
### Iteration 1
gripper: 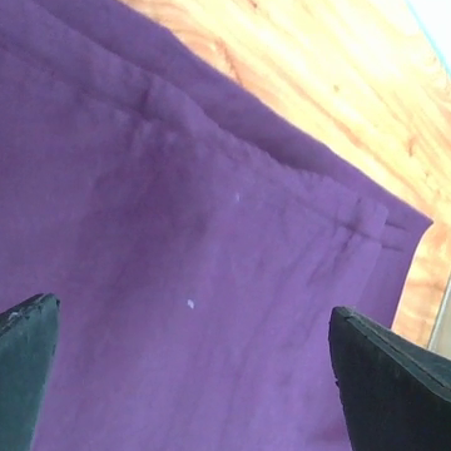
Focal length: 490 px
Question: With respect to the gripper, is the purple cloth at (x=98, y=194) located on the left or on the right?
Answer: Left!

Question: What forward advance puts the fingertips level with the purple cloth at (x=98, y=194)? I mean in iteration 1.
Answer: 6.4 cm in the pointing direction.


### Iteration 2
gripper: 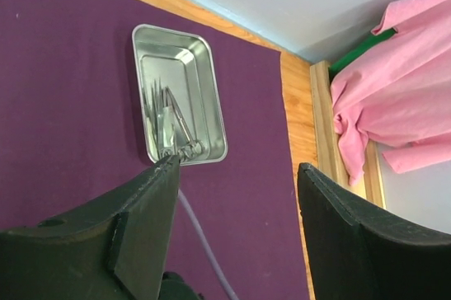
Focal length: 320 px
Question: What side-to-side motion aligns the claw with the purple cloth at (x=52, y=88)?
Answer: That's 26.7 cm to the left.


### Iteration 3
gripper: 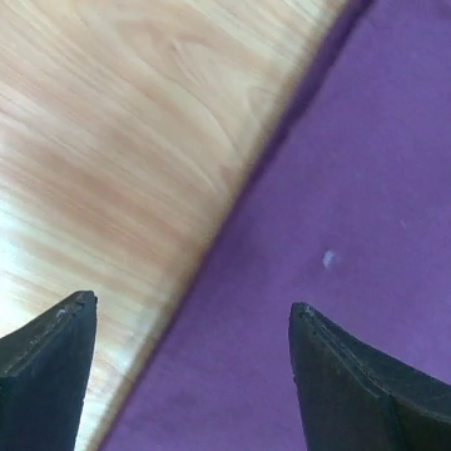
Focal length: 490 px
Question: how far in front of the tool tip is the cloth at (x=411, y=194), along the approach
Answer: 5.0 cm ahead.


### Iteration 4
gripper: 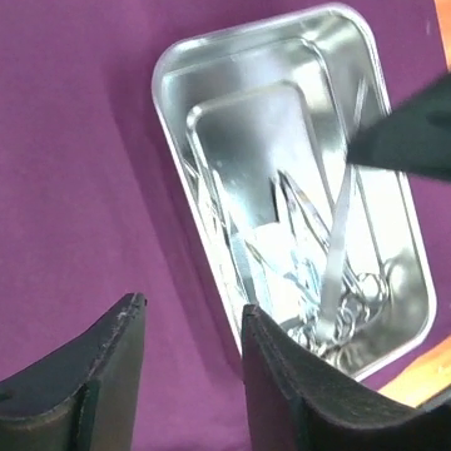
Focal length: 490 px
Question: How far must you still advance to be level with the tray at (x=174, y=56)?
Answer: It's 17.0 cm.

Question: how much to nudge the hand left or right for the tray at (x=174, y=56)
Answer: 1.3 cm to the left to line up with the tray at (x=174, y=56).

